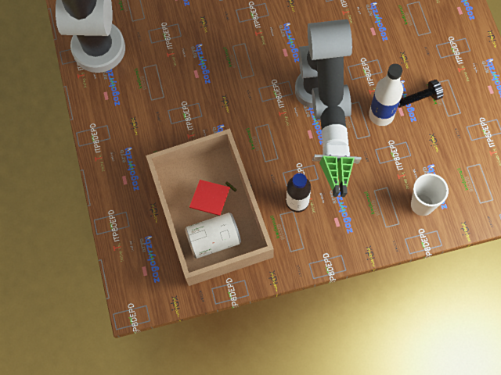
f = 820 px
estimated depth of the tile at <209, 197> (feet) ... 6.1
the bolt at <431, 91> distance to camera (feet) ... 6.4
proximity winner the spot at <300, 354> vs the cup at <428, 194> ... cup at <428, 194>
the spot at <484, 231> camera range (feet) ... 6.1
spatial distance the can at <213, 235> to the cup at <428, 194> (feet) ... 1.6
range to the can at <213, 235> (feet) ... 5.9
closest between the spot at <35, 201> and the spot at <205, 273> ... spot at <205, 273>
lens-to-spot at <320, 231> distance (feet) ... 6.1
